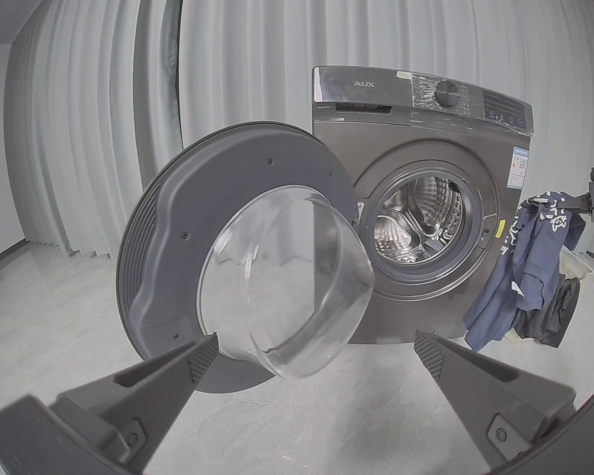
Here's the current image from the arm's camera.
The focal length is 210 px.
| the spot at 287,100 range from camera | 85.7 cm |
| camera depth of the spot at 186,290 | 20.9 cm |
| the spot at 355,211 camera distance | 43.4 cm |
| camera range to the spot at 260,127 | 22.8 cm |
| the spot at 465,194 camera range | 42.3 cm |
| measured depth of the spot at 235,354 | 25.6 cm |
